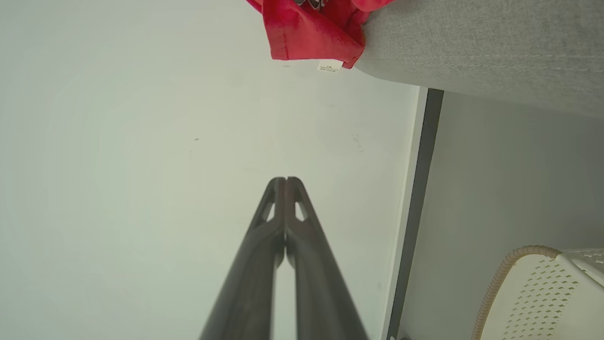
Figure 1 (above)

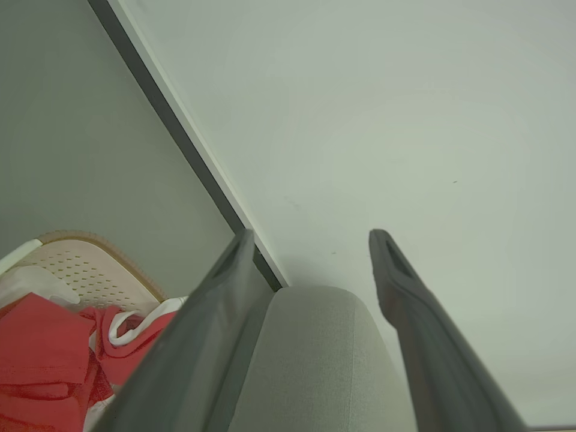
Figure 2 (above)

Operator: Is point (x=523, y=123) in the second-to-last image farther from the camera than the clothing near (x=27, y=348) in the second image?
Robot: yes
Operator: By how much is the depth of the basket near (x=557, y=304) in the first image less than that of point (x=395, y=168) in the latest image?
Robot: 9.4 in
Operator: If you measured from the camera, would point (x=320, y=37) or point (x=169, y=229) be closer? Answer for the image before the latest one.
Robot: point (x=320, y=37)
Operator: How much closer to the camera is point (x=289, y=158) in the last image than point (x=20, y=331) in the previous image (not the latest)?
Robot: 4.5 in
